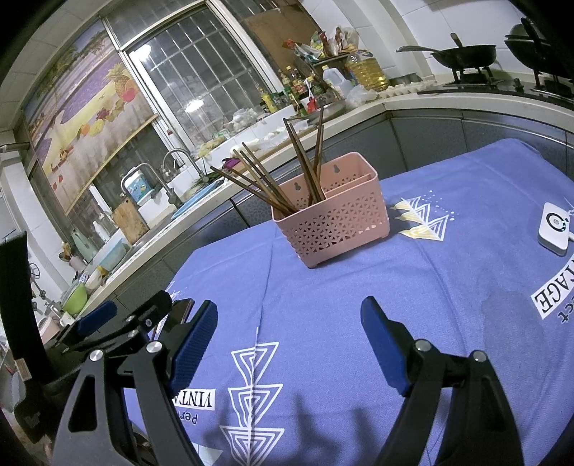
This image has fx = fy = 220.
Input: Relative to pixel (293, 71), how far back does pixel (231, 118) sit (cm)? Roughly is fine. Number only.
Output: 22
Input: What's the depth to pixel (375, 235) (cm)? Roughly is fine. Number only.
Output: 32
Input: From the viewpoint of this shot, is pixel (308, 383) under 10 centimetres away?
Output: Nope.
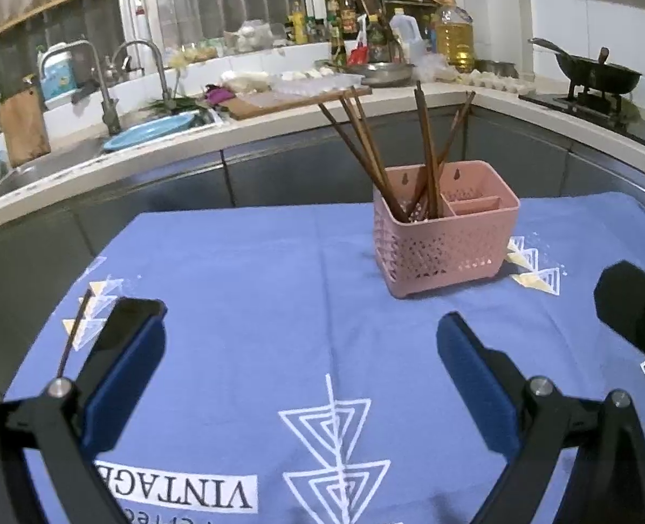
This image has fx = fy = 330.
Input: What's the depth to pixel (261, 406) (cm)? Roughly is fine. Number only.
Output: 29
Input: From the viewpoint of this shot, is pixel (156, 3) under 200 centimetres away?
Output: Yep.
